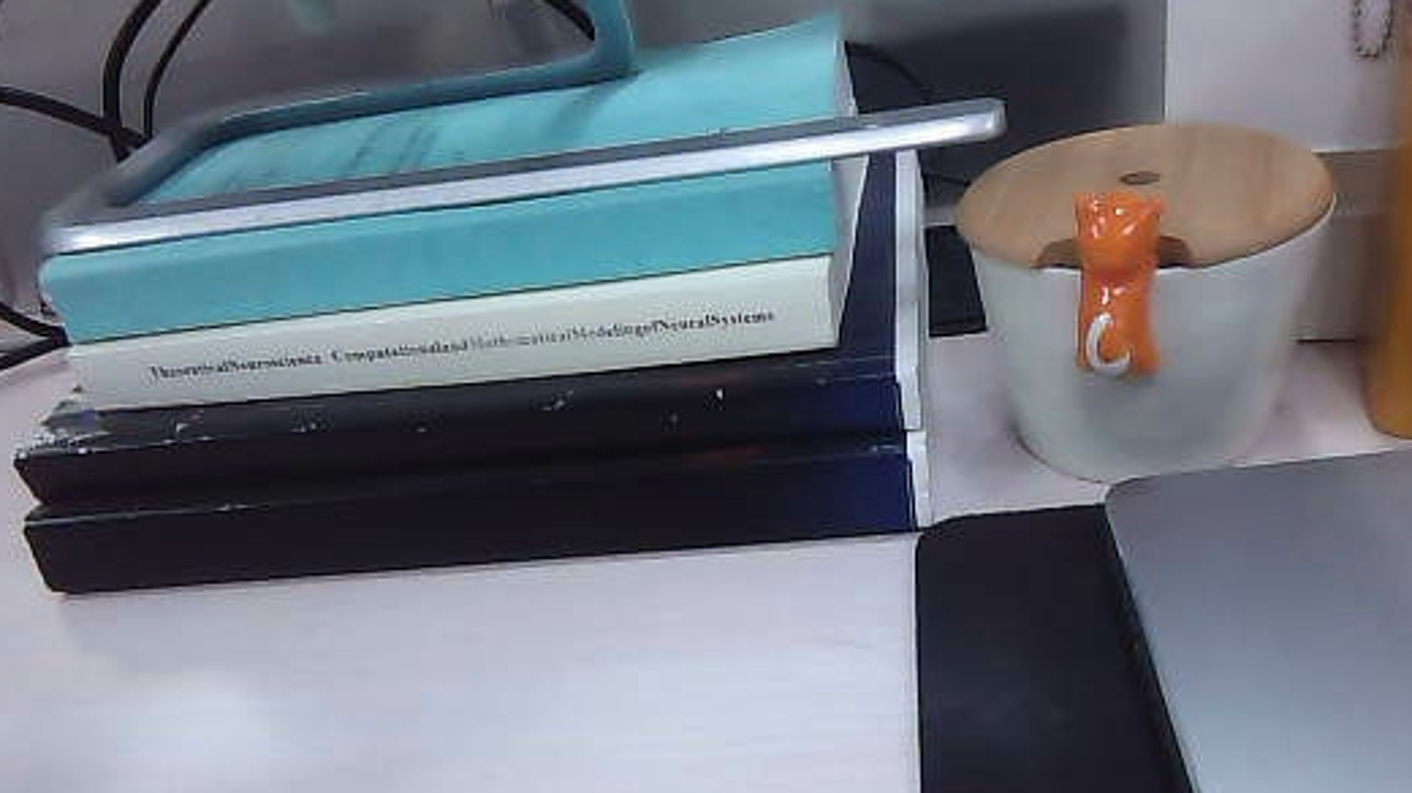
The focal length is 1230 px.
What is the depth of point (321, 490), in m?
0.394
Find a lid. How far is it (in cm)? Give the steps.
Location: (1242, 191)
Edges: (968, 195), (1331, 195)
Size in pixels = 1331 - 968 = 363 px
Physical size ≈ 10.2 cm
Distance from the camera = focal length × physical size / size in pixels = 1230 × 10.2 / 363 = 34.6 cm
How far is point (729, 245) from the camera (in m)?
0.375
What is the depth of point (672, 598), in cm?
36.7
